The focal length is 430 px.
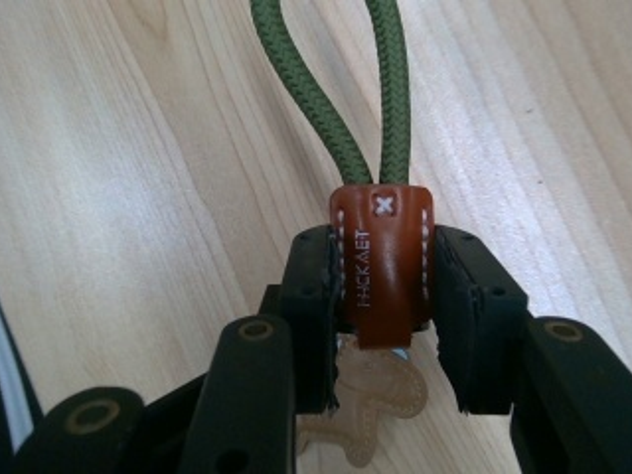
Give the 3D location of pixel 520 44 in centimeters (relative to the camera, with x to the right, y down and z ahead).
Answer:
(6.9, -6.5, 13.8)

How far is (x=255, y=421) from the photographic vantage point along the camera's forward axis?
5.1 centimetres

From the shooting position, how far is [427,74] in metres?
0.14

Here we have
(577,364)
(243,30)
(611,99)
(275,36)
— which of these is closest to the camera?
(577,364)

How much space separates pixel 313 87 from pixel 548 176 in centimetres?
9.2

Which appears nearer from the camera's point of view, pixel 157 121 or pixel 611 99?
pixel 611 99

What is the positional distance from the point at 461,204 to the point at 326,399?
0.294 ft

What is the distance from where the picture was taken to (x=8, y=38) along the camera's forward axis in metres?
0.17

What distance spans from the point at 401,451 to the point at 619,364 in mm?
105

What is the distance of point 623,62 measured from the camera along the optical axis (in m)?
0.13

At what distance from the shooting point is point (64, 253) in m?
0.17

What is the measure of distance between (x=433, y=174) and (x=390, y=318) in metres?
0.07

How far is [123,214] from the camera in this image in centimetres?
16.2

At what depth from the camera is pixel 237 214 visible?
15.5 centimetres

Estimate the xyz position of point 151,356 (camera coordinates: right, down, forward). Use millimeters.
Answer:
(-60, 43, 160)

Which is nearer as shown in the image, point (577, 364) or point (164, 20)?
point (577, 364)

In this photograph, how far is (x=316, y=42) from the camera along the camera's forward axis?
150 millimetres
